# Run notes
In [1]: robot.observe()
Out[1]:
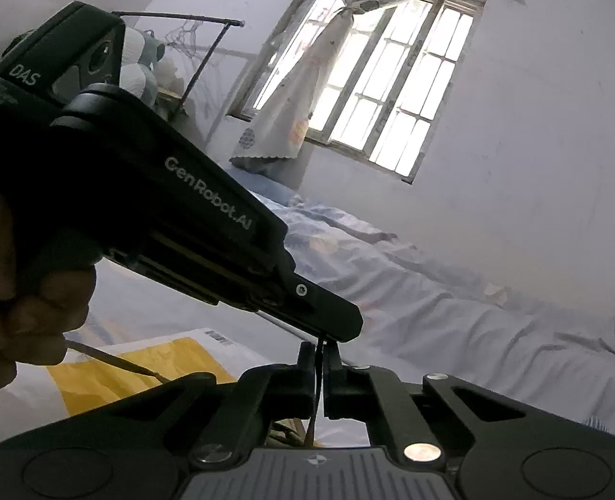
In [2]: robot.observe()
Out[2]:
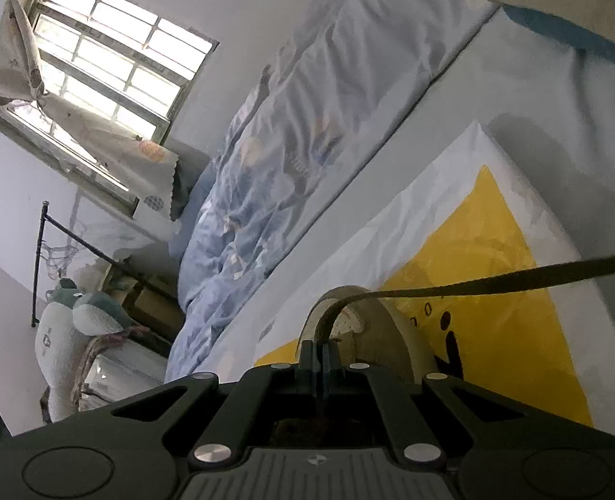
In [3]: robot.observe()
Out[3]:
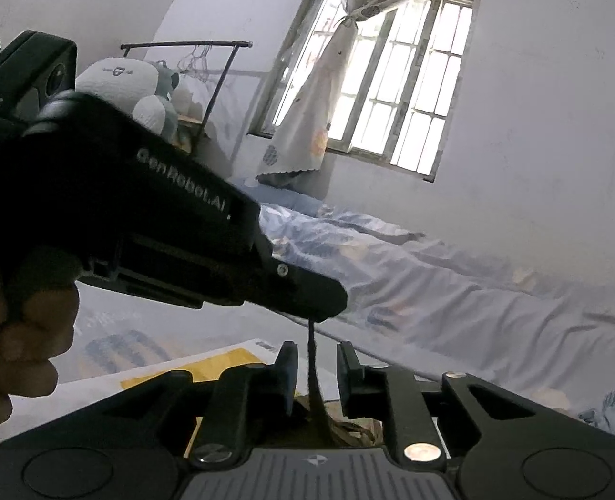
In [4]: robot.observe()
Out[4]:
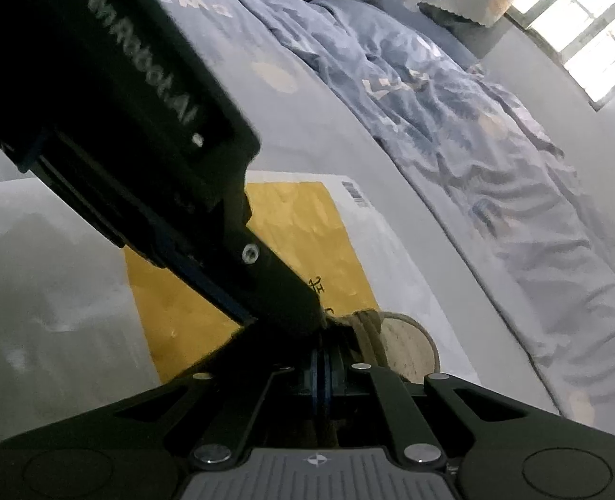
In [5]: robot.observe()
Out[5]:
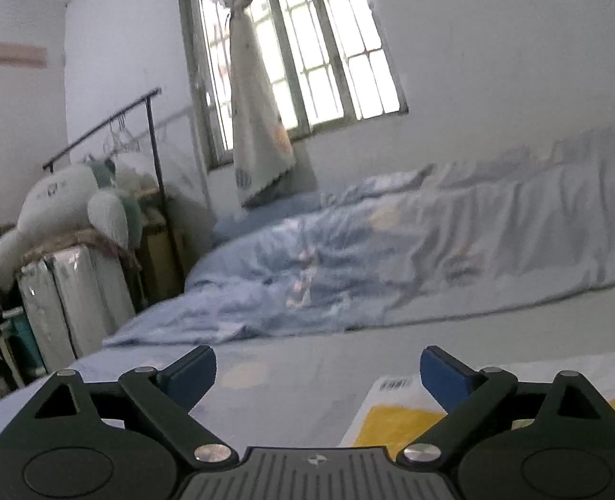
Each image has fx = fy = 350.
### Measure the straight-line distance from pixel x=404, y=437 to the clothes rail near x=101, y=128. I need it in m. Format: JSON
{"value_m": 2.00}

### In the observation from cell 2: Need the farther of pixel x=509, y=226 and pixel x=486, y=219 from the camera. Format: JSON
{"value": "pixel x=486, y=219"}

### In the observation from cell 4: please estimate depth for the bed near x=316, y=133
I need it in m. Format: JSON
{"value_m": 0.46}

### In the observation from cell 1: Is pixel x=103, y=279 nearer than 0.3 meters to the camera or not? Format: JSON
{"value": false}

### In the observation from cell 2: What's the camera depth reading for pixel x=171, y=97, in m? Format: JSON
{"value_m": 1.41}

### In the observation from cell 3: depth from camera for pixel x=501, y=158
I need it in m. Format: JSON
{"value_m": 1.32}

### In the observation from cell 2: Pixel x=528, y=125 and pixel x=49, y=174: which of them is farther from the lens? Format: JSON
{"value": "pixel x=49, y=174"}

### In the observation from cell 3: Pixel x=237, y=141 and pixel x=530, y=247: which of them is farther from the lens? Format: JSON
{"value": "pixel x=237, y=141"}

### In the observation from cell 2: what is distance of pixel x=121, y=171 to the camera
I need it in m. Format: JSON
{"value_m": 1.36}

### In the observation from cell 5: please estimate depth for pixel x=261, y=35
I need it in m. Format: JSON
{"value_m": 1.51}

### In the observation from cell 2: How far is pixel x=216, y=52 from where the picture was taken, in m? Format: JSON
{"value_m": 1.19}

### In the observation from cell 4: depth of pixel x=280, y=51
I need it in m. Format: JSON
{"value_m": 0.59}

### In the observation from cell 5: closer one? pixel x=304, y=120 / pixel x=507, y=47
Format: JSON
{"value": "pixel x=507, y=47"}

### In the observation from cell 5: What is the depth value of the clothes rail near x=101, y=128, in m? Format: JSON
{"value_m": 1.63}

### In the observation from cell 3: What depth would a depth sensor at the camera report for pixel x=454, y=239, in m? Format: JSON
{"value_m": 1.37}

